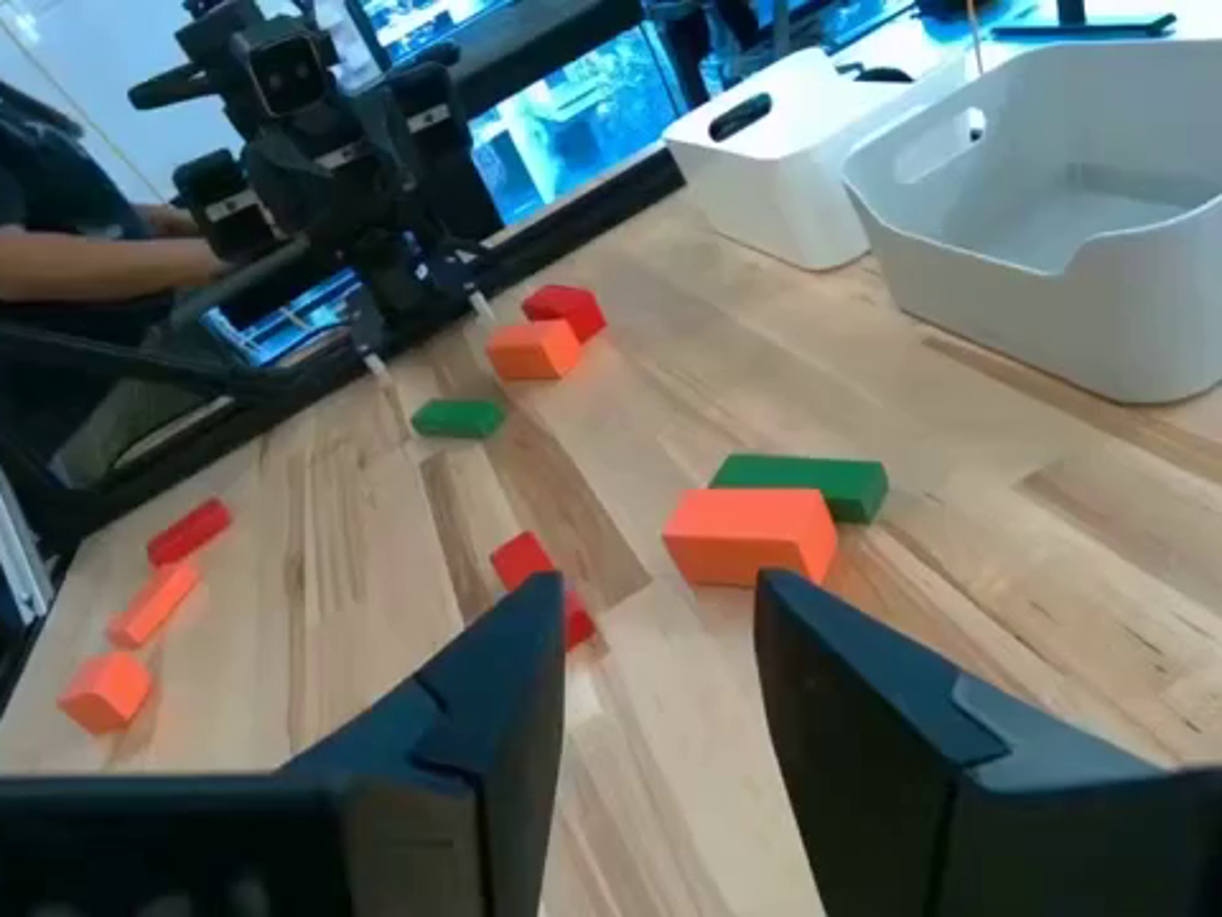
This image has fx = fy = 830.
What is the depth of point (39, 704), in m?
0.531
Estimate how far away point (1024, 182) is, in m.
0.455
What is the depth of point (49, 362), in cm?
66.4
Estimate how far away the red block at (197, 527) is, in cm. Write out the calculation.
True size ≈ 6.4 cm
Edges: (150, 561), (225, 508)
Size in the image = √((225 - 150)² + (561 - 508)²) = 92 px
Distance = focal length × true size / size in the image = 830 × 6.4 / 92 = 57.7 cm
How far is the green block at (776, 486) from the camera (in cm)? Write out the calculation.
True size ≈ 7.7 cm
Edges: (711, 482), (884, 493)
Size in the image = √((884 - 711)² + (493 - 482)²) = 173 px
Distance = focal length × true size / size in the image = 830 × 7.7 / 173 = 36.9 cm
